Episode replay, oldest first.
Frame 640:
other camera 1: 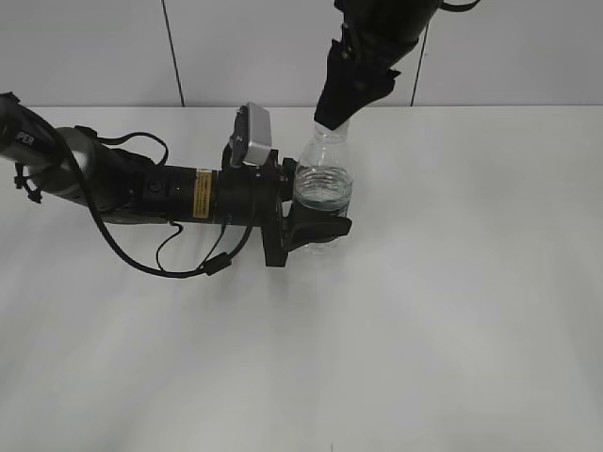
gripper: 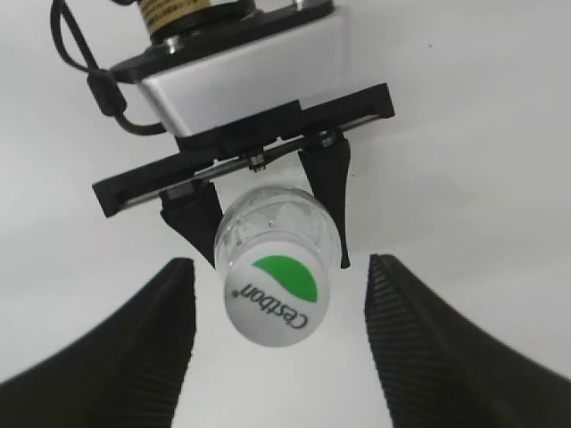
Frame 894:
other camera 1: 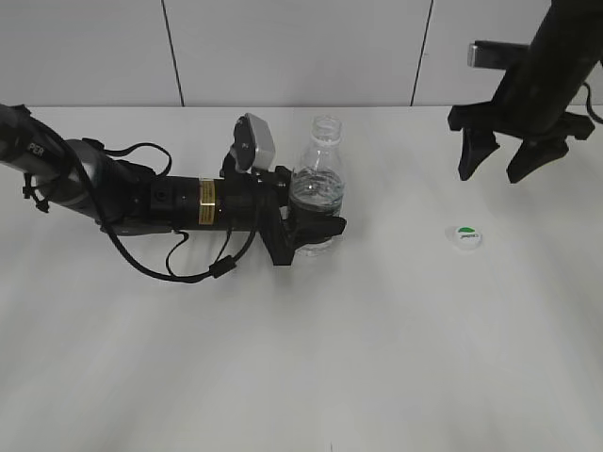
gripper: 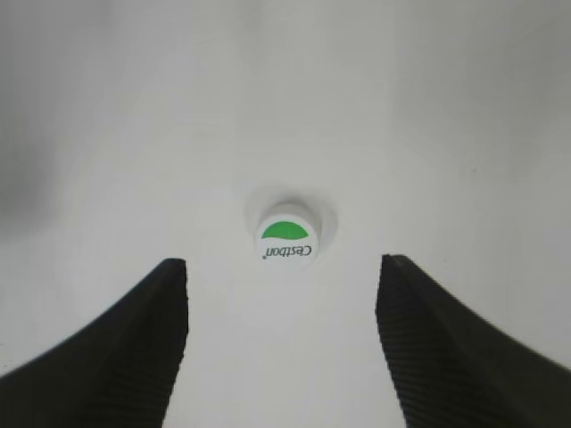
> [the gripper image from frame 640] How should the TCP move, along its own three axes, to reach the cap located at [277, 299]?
Left by 2mm / down by 9mm / forward by 7mm.
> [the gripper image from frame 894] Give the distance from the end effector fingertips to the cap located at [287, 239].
62mm.
